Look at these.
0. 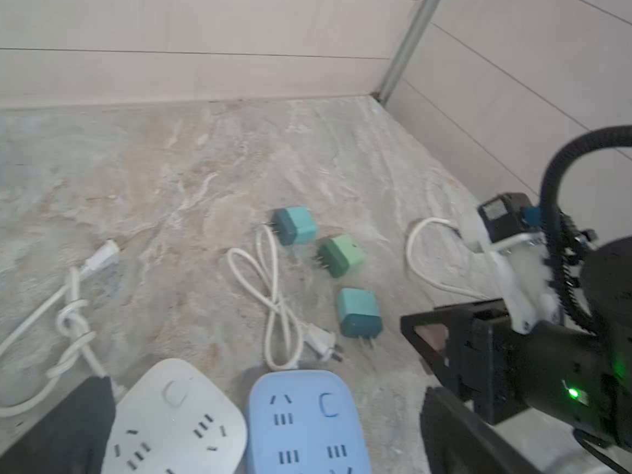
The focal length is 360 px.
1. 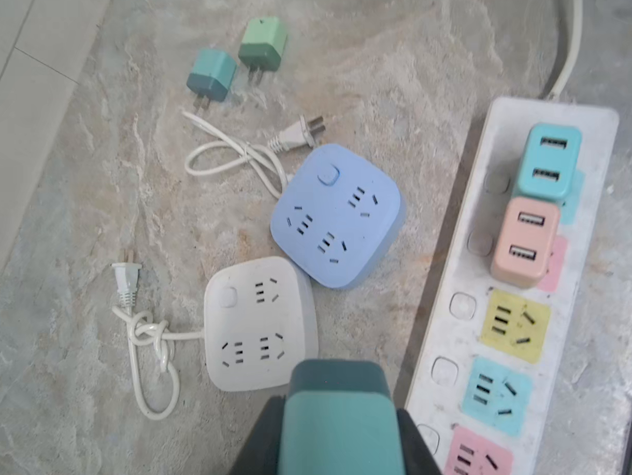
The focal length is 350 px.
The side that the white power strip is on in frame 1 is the right.
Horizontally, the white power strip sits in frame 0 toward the left.
